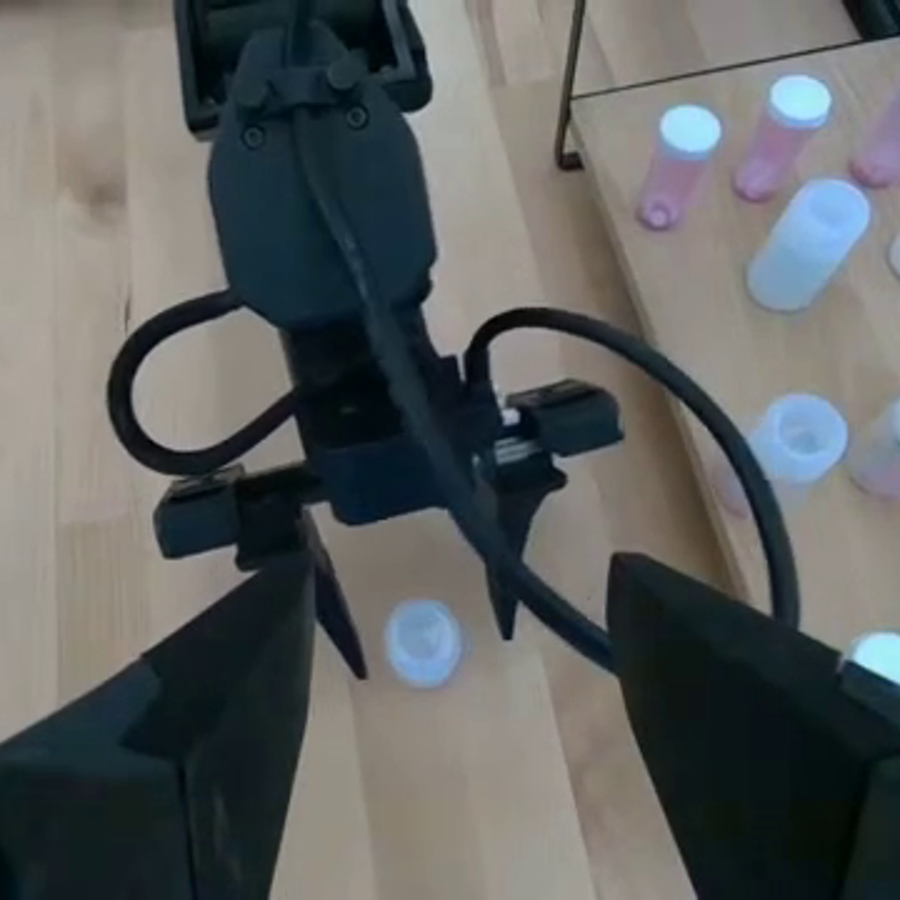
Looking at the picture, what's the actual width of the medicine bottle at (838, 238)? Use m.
I'd estimate 0.03 m.

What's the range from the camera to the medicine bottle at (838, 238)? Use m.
That's 0.35 m.

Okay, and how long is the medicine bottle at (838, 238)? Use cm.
Estimated 7 cm.

